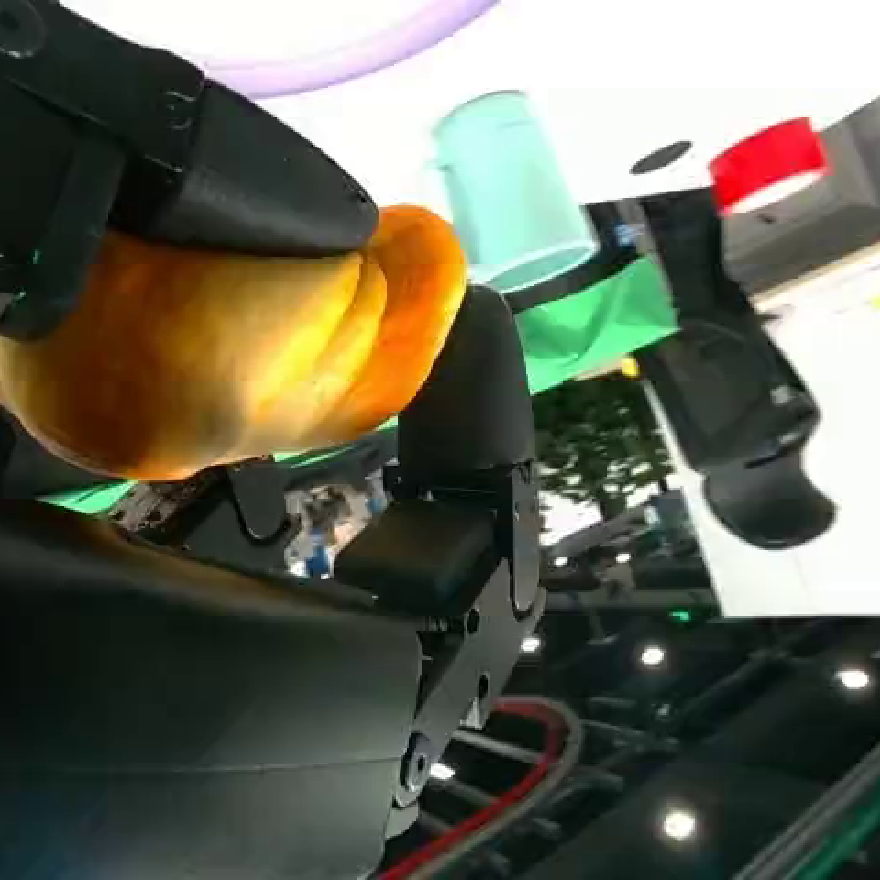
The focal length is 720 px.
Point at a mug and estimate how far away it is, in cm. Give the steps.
Position in the image: (514, 184)
Edges: (471, 102), (544, 280)
Size in the image = sqrt((544 - 471)^2 + (280 - 102)^2) = 192 px
Actual size ≈ 11.1 cm
Depth = focal length * actual size / size in the image = 720 * 11.1 / 192 = 41.6 cm
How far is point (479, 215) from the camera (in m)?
0.389
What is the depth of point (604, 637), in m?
5.229
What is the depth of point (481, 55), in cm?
35.3
